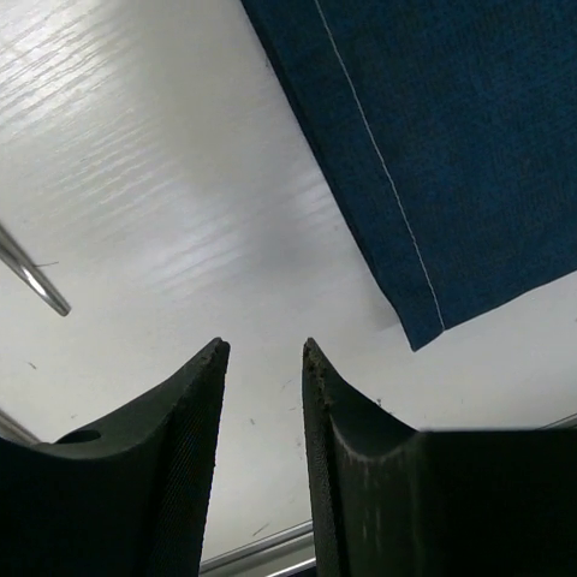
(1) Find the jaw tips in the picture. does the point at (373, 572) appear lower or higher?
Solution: lower
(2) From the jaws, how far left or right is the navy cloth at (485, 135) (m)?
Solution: right: 0.084 m
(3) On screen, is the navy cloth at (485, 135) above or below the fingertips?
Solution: above
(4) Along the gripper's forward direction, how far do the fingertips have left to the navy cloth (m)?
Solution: 0.080 m
